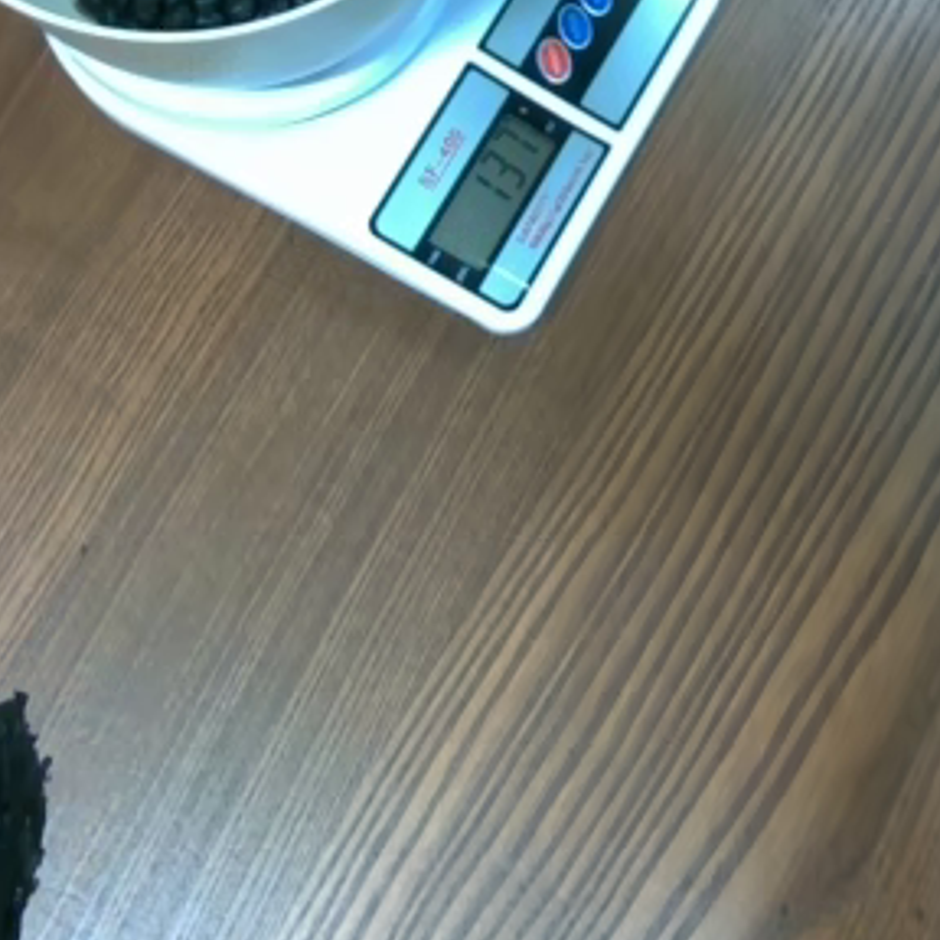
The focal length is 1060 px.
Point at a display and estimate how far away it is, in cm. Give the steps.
Pixel: (514, 151)
Endpoints: (454, 257), (532, 125)
Span in the image = √((532 - 454)² + (257 - 125)²) = 153 px
Actual span ≈ 5.2 cm
Depth = focal length · actual span / span in the image = 1060 · 5.2 / 153 = 36.0 cm
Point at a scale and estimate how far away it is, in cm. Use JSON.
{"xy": [442, 151], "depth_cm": 34.3}
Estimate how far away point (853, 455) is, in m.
0.355
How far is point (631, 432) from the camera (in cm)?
35.2
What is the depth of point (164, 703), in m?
0.330
